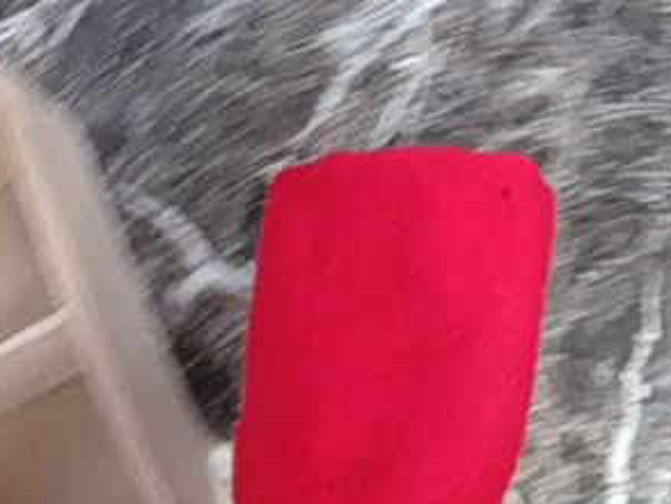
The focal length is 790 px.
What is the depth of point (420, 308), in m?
0.086
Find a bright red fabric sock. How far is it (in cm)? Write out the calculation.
Position in the image: (406, 260)
Endpoints: (240, 425), (515, 462)
Span in pixels = sqrt((515 - 240)^2 + (462 - 425)^2) = 277 px
Physical span: about 3.3 cm
Distance = focal length * physical span / span in pixels = 790 * 3.3 / 277 = 9.4 cm
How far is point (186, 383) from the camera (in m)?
0.238
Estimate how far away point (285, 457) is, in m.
0.085
